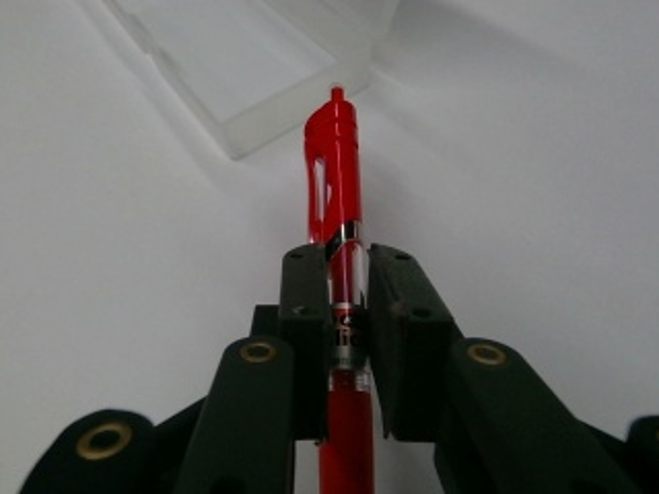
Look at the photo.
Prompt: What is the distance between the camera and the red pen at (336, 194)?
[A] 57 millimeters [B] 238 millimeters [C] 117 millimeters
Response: C

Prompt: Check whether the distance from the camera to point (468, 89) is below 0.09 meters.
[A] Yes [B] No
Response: B

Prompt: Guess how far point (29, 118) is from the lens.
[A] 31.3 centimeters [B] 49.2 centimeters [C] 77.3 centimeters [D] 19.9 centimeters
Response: D

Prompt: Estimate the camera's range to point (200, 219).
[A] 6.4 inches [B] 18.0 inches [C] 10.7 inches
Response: A

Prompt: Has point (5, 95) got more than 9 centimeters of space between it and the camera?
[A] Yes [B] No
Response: A

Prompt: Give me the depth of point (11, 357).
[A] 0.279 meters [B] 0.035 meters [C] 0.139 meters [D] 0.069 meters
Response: C

